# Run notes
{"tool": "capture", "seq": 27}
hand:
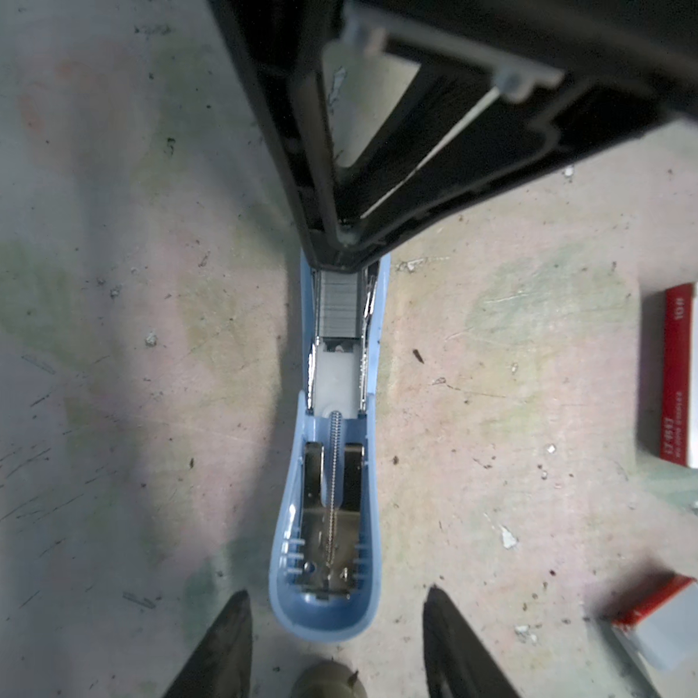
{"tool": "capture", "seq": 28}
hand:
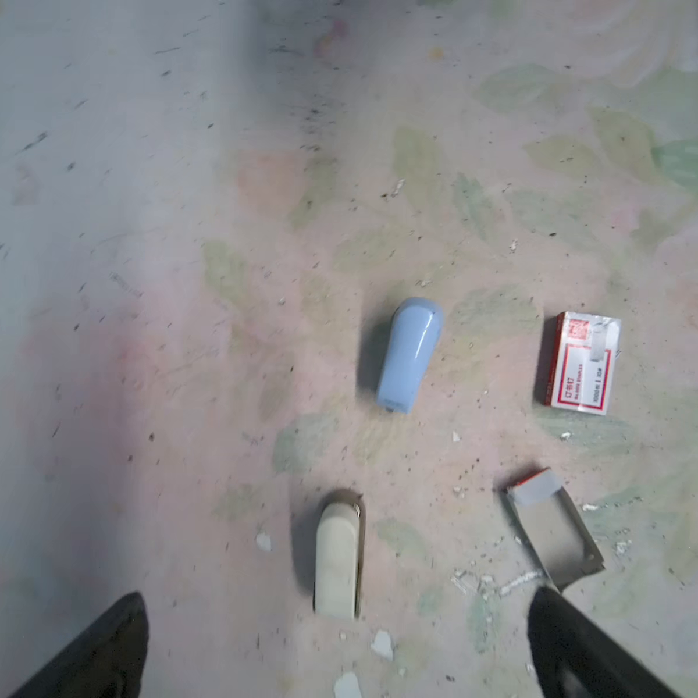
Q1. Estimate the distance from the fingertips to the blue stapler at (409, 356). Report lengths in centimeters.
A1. 14.2

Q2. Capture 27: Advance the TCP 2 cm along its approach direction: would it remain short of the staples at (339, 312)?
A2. Yes.

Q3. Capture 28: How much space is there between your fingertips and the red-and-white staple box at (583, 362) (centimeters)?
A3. 19.8

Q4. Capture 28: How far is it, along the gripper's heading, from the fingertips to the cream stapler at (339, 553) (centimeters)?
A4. 8.9

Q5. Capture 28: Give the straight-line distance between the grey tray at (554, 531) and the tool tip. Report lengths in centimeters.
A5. 18.8

